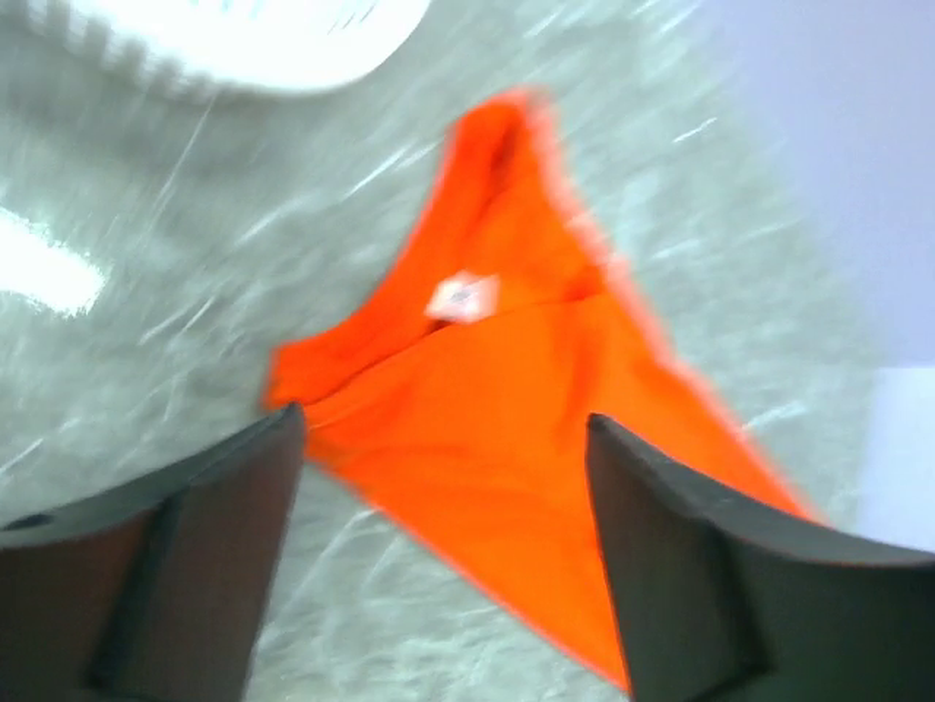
Operator: For the white perforated basket @ column 196, row 50 to end up at the fabric @ column 453, row 394, does it shift right or left?
Robot: Right.
Operator: To get the white perforated basket @ column 196, row 50 onto the fabric @ column 453, row 394, is the required image direction down or up?
Robot: Down.
Operator: Depth relative to the camera, the white perforated basket @ column 196, row 50 vs the fabric @ column 453, row 394: closer or farther?
Robot: Closer.
